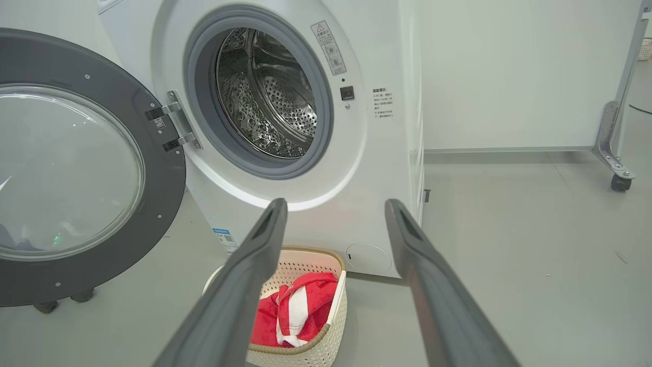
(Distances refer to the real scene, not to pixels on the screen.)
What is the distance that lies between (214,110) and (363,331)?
60.7 cm

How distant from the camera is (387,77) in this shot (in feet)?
1.18

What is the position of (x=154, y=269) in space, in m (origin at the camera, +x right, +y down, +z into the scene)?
(-0.615, 0.253, 0.897)

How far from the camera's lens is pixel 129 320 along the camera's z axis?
709mm

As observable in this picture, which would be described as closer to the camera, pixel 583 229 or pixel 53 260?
pixel 53 260

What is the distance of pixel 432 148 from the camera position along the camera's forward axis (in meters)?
1.00

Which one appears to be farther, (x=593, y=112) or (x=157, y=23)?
(x=593, y=112)

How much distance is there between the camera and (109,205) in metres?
0.47

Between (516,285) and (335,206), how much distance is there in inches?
18.00

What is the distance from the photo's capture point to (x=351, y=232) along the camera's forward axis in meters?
0.56

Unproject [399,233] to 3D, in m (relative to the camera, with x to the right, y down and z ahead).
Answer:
(0.028, 0.012, 0.091)

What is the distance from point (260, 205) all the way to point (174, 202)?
19.1cm

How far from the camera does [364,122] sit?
41.6 cm

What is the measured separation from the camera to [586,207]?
69.0 centimetres

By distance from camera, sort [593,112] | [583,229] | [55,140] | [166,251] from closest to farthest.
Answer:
[55,140] → [583,229] → [593,112] → [166,251]

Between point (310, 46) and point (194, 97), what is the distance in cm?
29.3

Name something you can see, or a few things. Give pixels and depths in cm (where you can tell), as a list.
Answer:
- basket (326, 306)
- open door (77, 168): 42.0 cm

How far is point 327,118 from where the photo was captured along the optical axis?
447 mm
